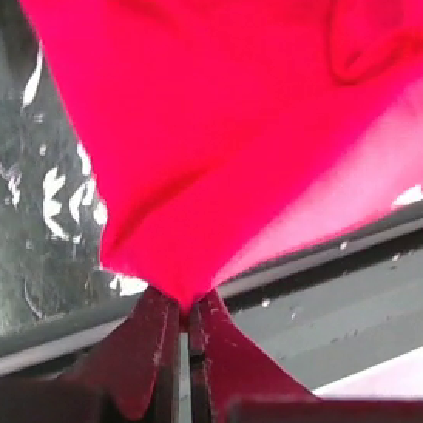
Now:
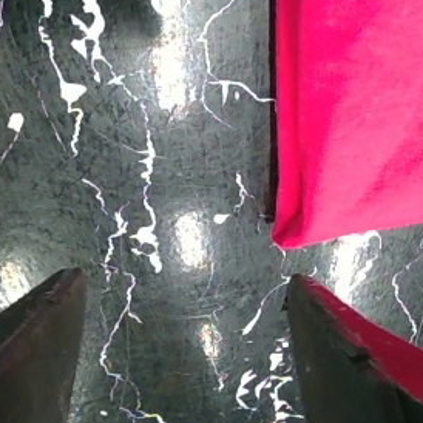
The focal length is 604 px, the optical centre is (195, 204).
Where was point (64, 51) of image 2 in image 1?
out of view
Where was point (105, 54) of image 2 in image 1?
out of view
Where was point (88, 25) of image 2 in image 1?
out of view
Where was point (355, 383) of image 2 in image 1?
on the gripper
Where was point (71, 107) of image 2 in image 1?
out of view
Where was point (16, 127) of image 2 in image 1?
out of view
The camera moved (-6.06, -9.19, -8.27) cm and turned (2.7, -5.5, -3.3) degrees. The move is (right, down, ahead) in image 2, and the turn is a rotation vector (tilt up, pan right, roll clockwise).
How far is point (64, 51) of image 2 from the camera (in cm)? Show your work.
Same point in image 1: out of view, so can't triangulate
Estimated depth: about 18.6 cm
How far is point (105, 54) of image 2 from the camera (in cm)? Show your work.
Same point in image 1: out of view, so can't triangulate
Estimated depth: about 19.0 cm
